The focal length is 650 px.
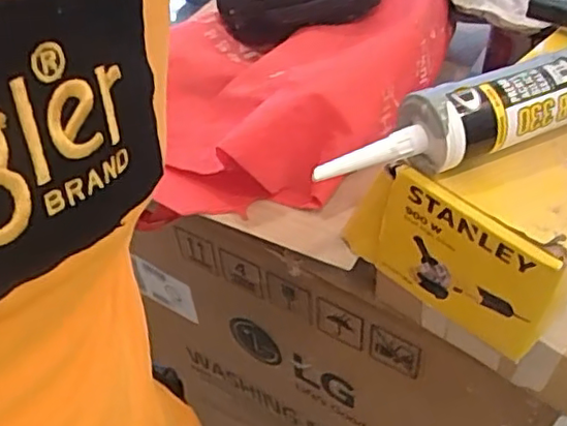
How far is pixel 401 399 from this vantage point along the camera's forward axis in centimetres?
66.8

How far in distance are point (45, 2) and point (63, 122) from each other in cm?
3.6

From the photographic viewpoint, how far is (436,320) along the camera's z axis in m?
0.535

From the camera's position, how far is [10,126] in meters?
0.199

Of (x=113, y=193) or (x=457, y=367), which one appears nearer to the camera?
(x=113, y=193)

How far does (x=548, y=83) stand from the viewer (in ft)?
1.340

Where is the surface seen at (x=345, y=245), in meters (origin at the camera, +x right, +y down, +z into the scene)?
(0.051, 0.027, 0.519)

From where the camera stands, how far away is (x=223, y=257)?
0.704 metres

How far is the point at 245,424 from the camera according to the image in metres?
1.017

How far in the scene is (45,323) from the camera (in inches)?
9.55

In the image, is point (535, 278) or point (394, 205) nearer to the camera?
point (535, 278)

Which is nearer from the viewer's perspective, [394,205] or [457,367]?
[394,205]

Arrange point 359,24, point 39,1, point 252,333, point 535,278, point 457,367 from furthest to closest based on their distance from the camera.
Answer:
1. point 252,333
2. point 359,24
3. point 457,367
4. point 535,278
5. point 39,1

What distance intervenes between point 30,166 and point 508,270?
287 mm

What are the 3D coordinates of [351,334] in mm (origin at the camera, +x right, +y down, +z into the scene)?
(70, 123, 646)

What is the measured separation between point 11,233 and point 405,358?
0.474 metres

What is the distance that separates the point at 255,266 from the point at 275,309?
73 millimetres

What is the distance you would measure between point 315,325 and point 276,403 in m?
0.249

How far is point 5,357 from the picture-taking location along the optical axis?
0.232 meters

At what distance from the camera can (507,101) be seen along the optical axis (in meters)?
0.399

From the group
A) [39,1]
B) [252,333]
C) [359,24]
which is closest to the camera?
[39,1]

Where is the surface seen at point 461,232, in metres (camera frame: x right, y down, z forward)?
(0.114, 0.012, 0.402)

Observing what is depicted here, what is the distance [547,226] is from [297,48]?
33.0 centimetres
